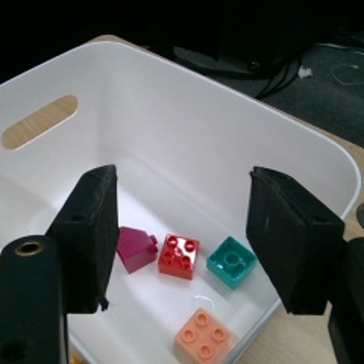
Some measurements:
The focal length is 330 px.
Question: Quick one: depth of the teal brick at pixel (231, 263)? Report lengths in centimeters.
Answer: 29.3 centimeters.

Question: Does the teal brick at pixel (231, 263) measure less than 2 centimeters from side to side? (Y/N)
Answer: N.

